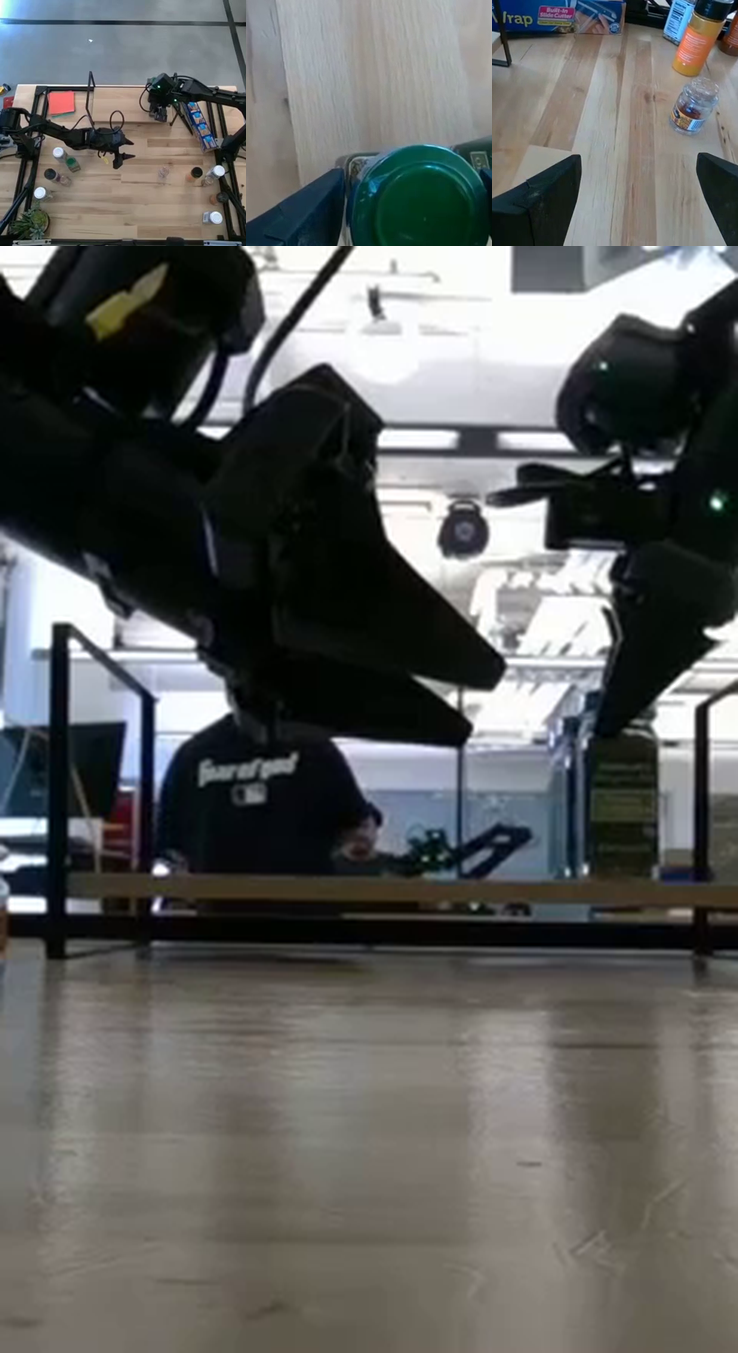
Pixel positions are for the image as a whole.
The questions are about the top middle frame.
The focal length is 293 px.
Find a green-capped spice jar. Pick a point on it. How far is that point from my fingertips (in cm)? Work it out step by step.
Where the fingertips would meet: at (413, 180), depth: about 10.9 cm
Green-capped spice jar: at (418, 213), depth: about 8.7 cm
Ahead = object depth - fingertip depth = 8.7 - 10.9 = -2.2 cm
Right of the fingertips: about -0.1 cm
Down from the fingertips: about 0.6 cm
Total distance = sqrt(ahead^2 + right^2 + down^2) = sqrt((-2.2)^2 + (-0.1)^2 + 0.6^2) = 2.3 cm
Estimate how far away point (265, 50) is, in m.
0.23
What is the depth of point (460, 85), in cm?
21.1
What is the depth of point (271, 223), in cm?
6.5
